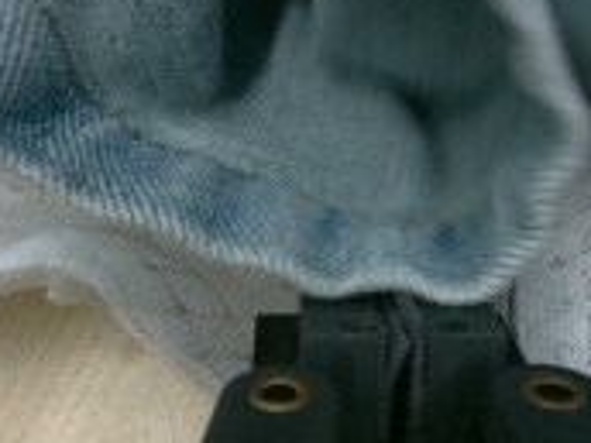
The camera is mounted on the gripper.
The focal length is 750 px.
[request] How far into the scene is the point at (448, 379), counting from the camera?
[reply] 7.8 centimeters.
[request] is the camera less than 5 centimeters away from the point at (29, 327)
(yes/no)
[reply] No.
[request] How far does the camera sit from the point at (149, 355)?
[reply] 10.7 centimeters.
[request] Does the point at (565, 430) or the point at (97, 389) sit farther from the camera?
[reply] The point at (97, 389).
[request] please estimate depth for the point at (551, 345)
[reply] 9.9 centimeters.
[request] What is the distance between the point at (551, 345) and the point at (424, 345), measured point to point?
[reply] 2.8 centimeters.
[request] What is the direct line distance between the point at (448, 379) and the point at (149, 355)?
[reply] 4.7 centimeters.
